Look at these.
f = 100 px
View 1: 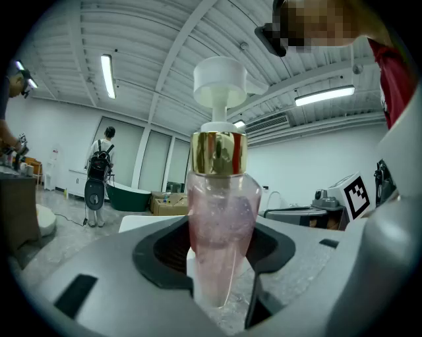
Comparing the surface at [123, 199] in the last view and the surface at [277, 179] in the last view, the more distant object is the surface at [277, 179] in the last view.
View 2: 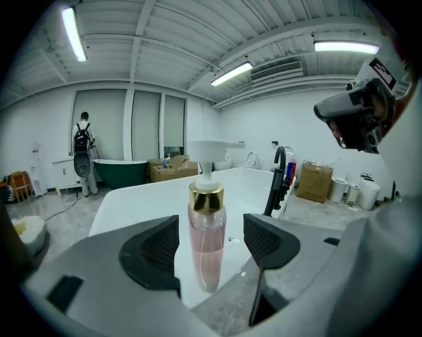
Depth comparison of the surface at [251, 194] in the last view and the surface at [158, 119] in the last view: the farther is the surface at [158, 119] in the last view.
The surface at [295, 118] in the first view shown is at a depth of 7.2 ft.
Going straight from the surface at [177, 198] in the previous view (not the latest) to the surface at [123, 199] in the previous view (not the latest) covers 4.6 ft.
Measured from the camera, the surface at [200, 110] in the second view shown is 11.4 ft away.
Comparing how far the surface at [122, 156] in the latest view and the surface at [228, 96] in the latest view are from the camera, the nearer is the surface at [122, 156] in the latest view.
